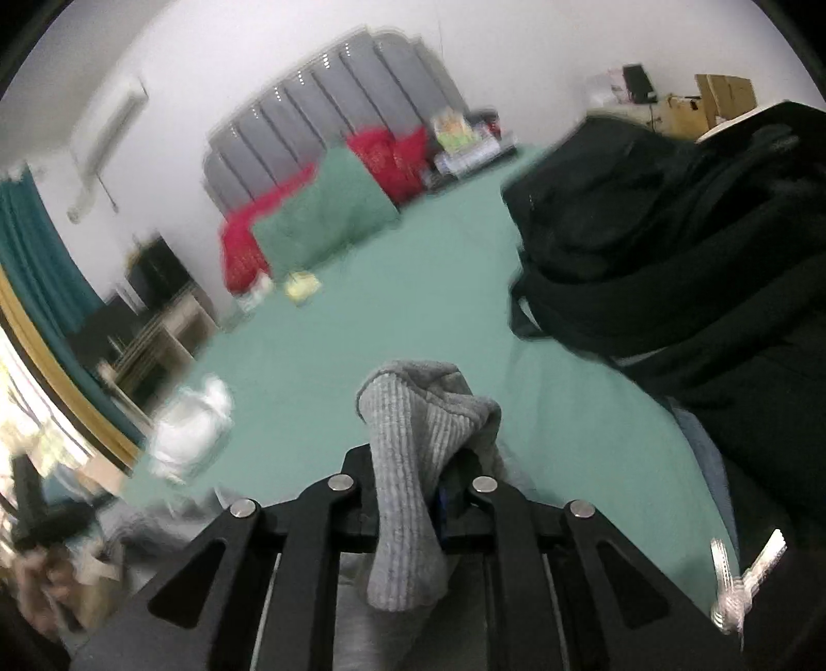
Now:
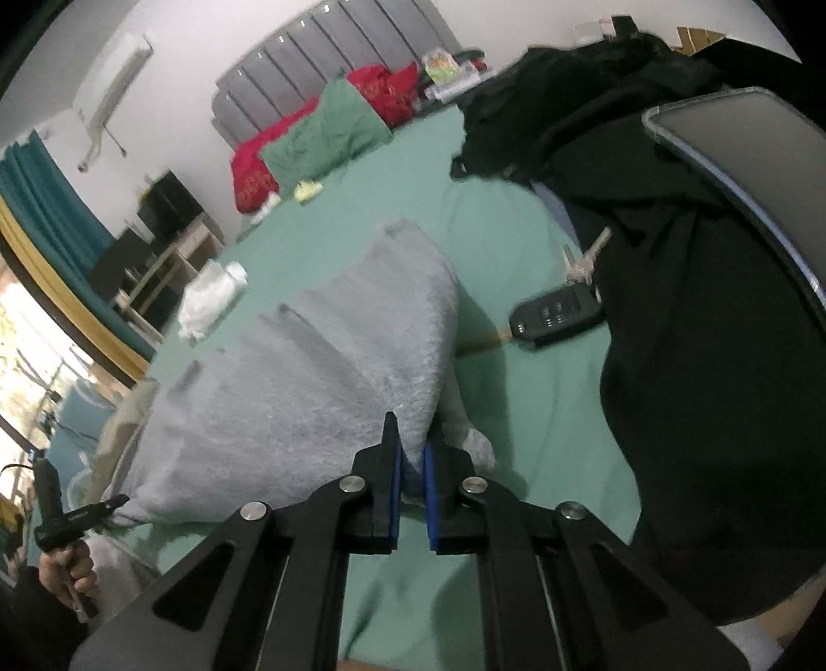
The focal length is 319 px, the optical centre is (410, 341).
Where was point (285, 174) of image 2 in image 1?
[277, 256]
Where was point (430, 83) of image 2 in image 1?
[439, 151]
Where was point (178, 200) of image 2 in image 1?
[167, 268]
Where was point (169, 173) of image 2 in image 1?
[158, 237]
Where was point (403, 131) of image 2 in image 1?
[414, 213]
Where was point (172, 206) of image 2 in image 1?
[160, 274]
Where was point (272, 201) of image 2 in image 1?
[264, 286]
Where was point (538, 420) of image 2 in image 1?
out of view
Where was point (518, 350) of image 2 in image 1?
out of view
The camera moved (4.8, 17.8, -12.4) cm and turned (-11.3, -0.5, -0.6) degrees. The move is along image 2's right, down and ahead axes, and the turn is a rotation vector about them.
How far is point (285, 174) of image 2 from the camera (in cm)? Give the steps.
In image 1: (277, 256)
Lens distortion: too large to triangulate
Depth by eye: about 116.2 cm
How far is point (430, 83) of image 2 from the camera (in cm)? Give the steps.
In image 1: (439, 151)
Lens distortion: too large to triangulate
Depth by eye: about 97.9 cm
